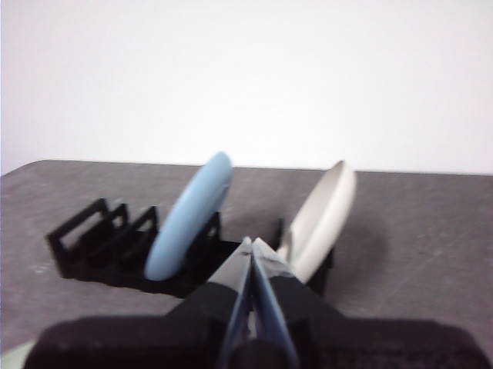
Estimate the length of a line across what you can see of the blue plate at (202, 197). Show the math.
Real size: about 18.4 cm
Opposite edges: (149, 279), (228, 157)
Size in pixels = sqrt((228 - 149)^2 + (279 - 157)^2) = 145 px
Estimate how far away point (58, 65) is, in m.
0.862
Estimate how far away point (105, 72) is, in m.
0.840
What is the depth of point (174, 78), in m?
0.804
